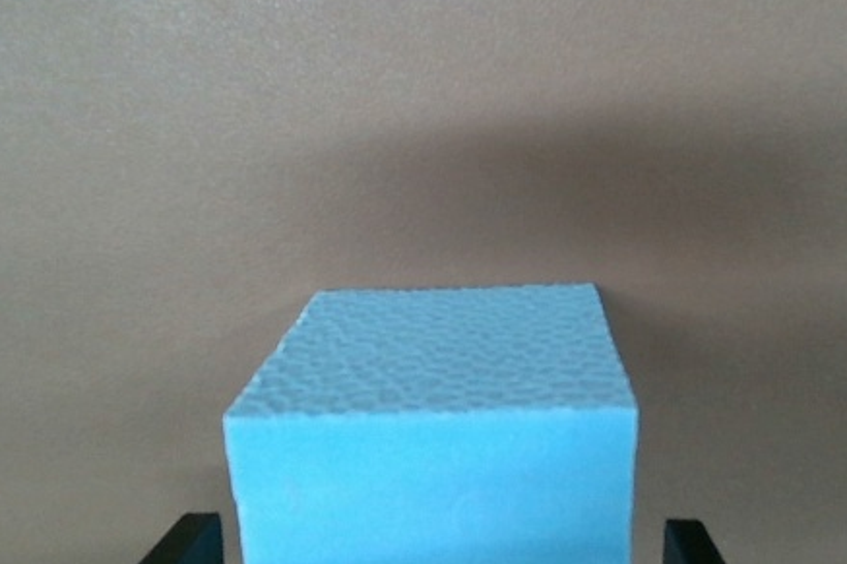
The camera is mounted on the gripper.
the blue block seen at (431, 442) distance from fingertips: 2.8 in.
